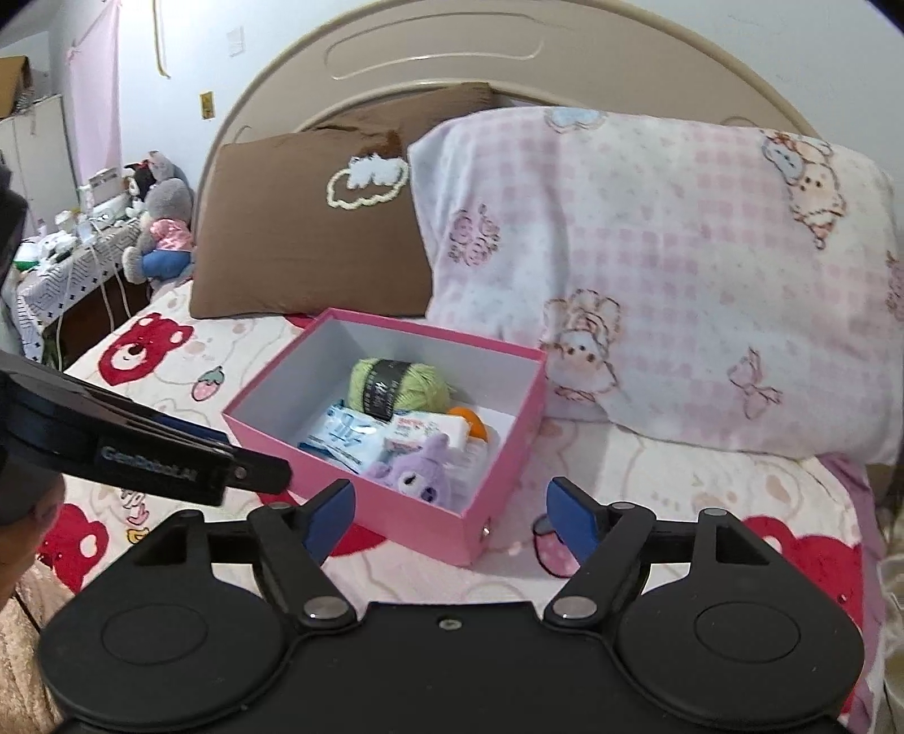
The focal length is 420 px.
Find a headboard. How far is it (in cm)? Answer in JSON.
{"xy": [452, 62], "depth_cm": 49.2}
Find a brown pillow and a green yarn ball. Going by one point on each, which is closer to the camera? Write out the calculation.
Brown pillow: at (317, 226), depth ≈ 61.9 cm
Green yarn ball: at (399, 384), depth ≈ 46.5 cm
Depths: 46.5 < 61.9
Closer: green yarn ball
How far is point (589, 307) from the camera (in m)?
0.445
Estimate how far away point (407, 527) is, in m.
0.352
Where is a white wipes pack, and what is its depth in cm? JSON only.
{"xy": [435, 429], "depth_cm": 42.9}
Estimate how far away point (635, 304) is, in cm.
42.5
